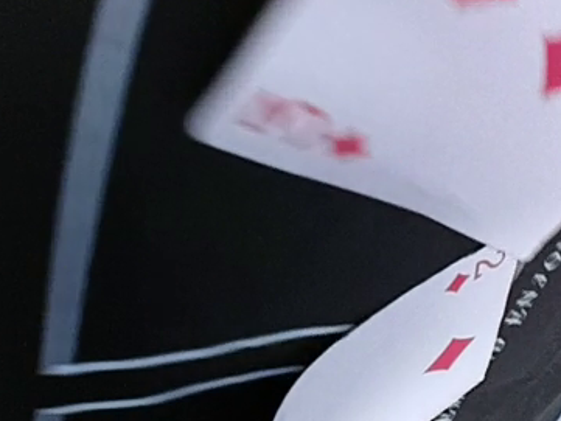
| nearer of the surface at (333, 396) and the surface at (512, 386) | surface at (333, 396) |
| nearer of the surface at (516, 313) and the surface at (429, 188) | surface at (429, 188) |
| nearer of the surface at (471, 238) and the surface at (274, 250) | surface at (274, 250) |
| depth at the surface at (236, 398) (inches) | 3 |
